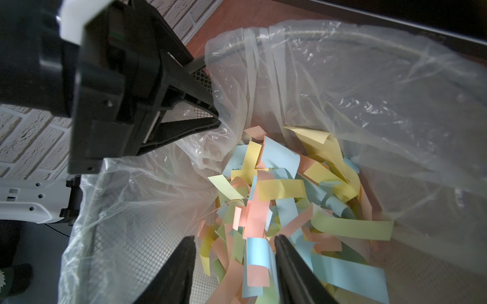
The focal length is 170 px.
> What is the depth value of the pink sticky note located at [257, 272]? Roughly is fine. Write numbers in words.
Fifteen centimetres.
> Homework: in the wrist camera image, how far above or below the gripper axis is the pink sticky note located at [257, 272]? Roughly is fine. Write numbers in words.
Down seven centimetres.
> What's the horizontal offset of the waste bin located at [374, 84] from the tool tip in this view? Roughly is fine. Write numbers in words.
Right eight centimetres.
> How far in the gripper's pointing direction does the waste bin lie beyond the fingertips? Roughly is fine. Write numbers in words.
Four centimetres.
